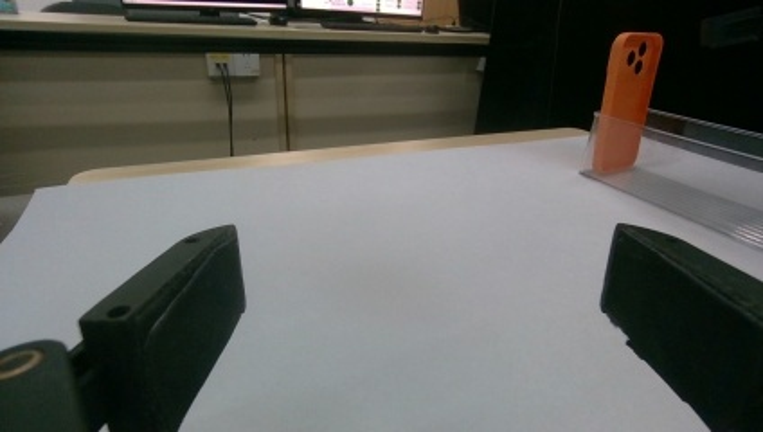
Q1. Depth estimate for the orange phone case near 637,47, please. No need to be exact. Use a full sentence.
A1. The orange phone case near 637,47 lies at roughly 42 centimeters from the camera.

